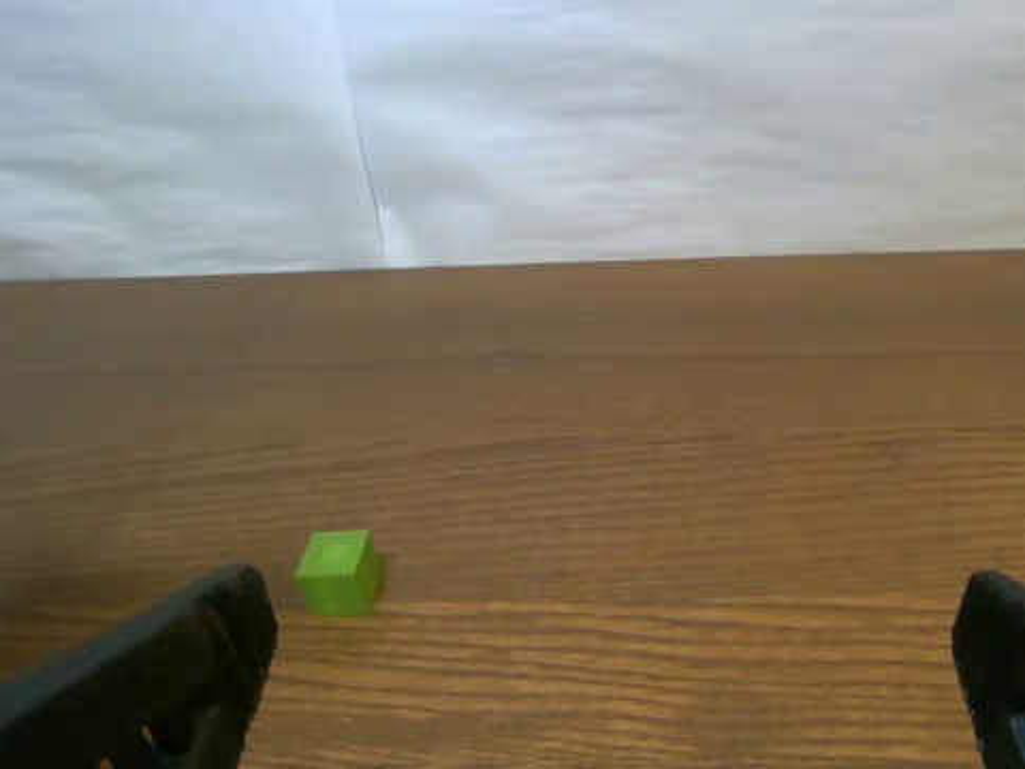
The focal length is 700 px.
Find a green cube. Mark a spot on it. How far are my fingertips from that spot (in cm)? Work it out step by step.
Where the fingertips would meet: pixel (611, 607), depth ≈ 9.9 cm
Green cube: pixel (338, 571), depth ≈ 30.7 cm
Forward = object depth − fingertip depth = 30.7 − 9.9 = 20.8 cm
Right of the fingertips ≈ -12.0 cm
Down from the fingertips ≈ 4.8 cm
Distance = √(forward² + right² + down²) = √(20.8² + (-12.0)² + 4.8²) = 24.5 cm
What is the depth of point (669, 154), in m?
0.587
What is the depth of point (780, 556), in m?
0.334
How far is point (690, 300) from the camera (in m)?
0.567
